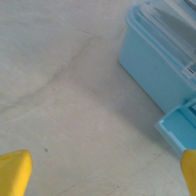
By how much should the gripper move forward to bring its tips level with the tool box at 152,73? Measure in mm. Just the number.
102
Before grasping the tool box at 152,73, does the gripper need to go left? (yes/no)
No
